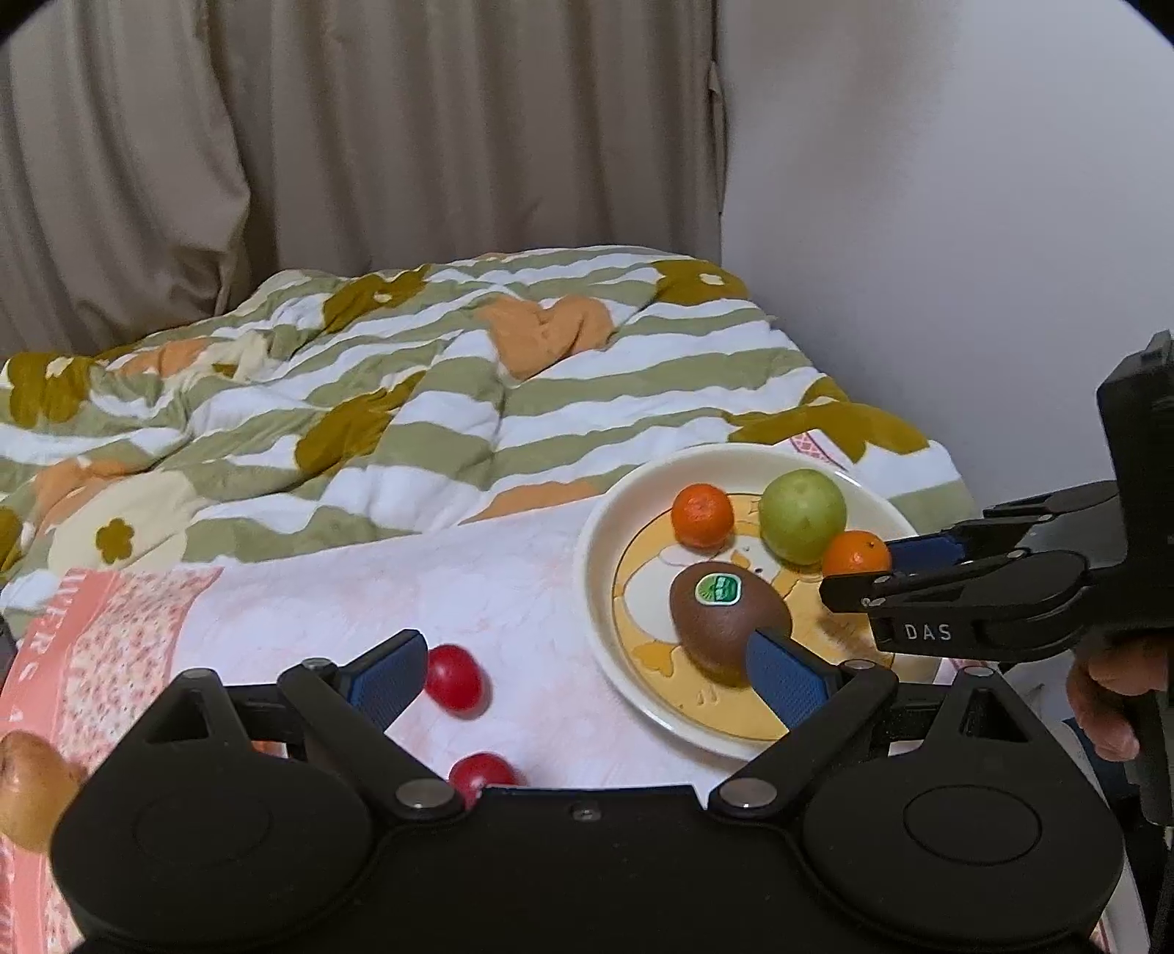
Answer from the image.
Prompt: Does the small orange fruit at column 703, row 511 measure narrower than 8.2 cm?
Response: Yes.

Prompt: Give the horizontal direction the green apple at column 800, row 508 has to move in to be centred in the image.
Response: left

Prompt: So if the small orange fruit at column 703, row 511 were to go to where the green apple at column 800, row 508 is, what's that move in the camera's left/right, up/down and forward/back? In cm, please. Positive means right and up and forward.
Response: (+5.1, +0.2, -1.8)

